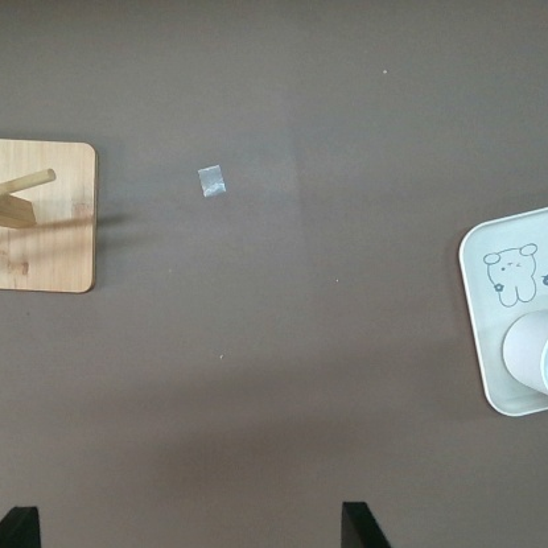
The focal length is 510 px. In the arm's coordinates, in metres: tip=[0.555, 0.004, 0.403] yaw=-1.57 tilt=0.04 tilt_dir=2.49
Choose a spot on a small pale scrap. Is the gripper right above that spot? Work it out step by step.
Small pale scrap: pixel (211, 174)
Where the gripper would land: (226, 334)
Gap right in the picture ≈ -0.012 m
Gap up in the picture ≈ 0.174 m
Picture right, in the arm's axes = (cos(yaw), sin(yaw)) = (cos(-1.57), sin(-1.57)) = (0.001, -1.000)
Picture up, in the arm's axes = (-sin(yaw), cos(yaw)) = (1.000, 0.001)
Move = gap right × picture right + gap up × picture up = -0.012 × (0.001, -1.000) + 0.174 × (1.000, 0.001) = (0.174, 0.012) m
Goal = tip + move = (0.555, 0.004) + (0.174, 0.012) = (0.729, 0.016) m
Distance to move = √(0.174² + 0.012²) = 0.174 m
Lined up (within 0.02 m)? 0.174 ≥ 0.02, so no
